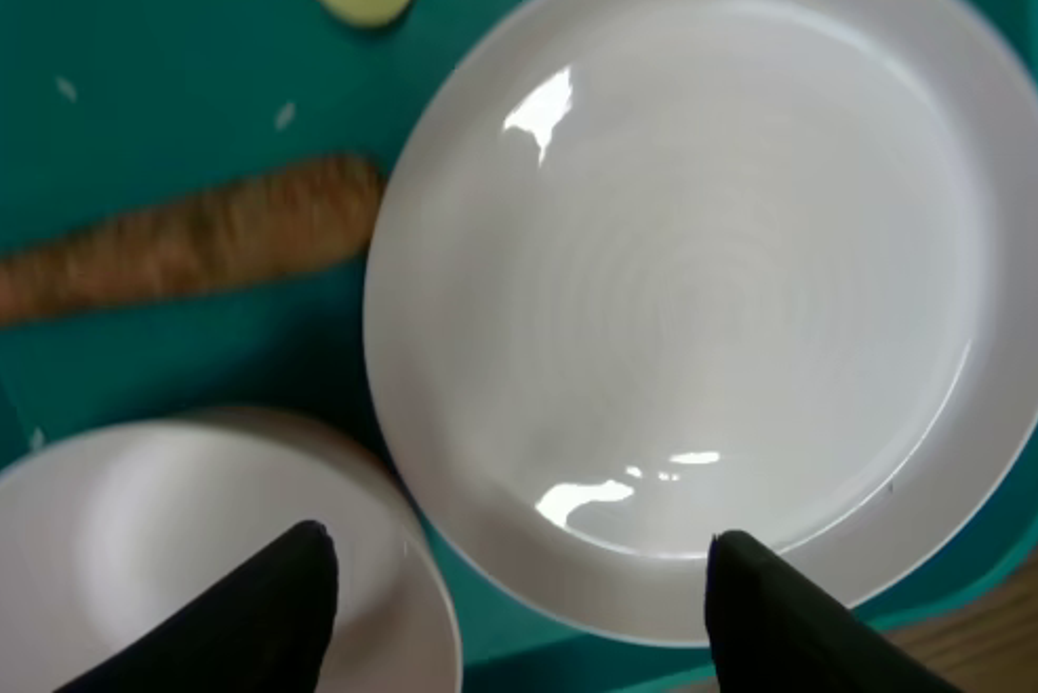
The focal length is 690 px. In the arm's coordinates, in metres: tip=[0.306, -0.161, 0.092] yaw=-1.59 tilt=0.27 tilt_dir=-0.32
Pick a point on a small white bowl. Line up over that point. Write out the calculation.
Small white bowl: at (116, 523)
Where the gripper would land: (492, 370)
Error right in the picture ≈ -0.093 m
Error up in the picture ≈ -0.033 m
Picture right, in the arm's axes = (cos(yaw), sin(yaw)) = (cos(-1.59), sin(-1.59)) = (-0.019, -1.000)
Picture up, in the arm's axes = (-sin(yaw), cos(yaw)) = (1.000, -0.019)
Move = error right × picture right + error up × picture up = -0.093 × (-0.019, -1.000) + (-0.033) × (1.000, -0.019) = (-0.031, 0.094) m
Target = tip + move = (0.306, -0.161) + (-0.031, 0.094) = (0.275, -0.067) m
Distance to move = √((-0.031)² + 0.094²) = 0.099 m
Lined up before moving (within 0.02 m)? 0.099 ≥ 0.02, so no
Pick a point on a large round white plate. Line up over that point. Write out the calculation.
Large round white plate: at (721, 264)
Where the gripper would land: (492, 370)
Error right in the picture ≈ 0.063 m
Error up in the picture ≈ 0.029 m
Picture right, in the arm's axes = (cos(yaw), sin(yaw)) = (cos(-1.59), sin(-1.59)) = (-0.019, -1.000)
Picture up, in the arm's axes = (-sin(yaw), cos(yaw)) = (1.000, -0.019)
Move = error right × picture right + error up × picture up = 0.063 × (-0.019, -1.000) + 0.029 × (1.000, -0.019) = (0.028, -0.064) m
Target = tip + move = (0.306, -0.161) + (0.028, -0.064) = (0.334, -0.225) m
Distance to move = √(0.028² + (-0.064)²) = 0.070 m
Lined up before moving (within 0.02 m)? 0.070 ≥ 0.02, so no
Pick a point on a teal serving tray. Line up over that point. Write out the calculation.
Teal serving tray: at (97, 62)
Where the gripper would land: (492, 370)
Error right in the picture ≈ -0.098 m
Error up in the picture ≈ 0.079 m
Picture right, in the arm's axes = (cos(yaw), sin(yaw)) = (cos(-1.59), sin(-1.59)) = (-0.019, -1.000)
Picture up, in the arm's axes = (-sin(yaw), cos(yaw)) = (1.000, -0.019)
Move = error right × picture right + error up × picture up = -0.098 × (-0.019, -1.000) + 0.079 × (1.000, -0.019) = (0.081, 0.096) m
Target = tip + move = (0.306, -0.161) + (0.081, 0.096) = (0.387, -0.065) m
Distance to move = √(0.081² + 0.096²) = 0.126 m
Lined up before moving (within 0.02 m)? 0.126 ≥ 0.02, so no
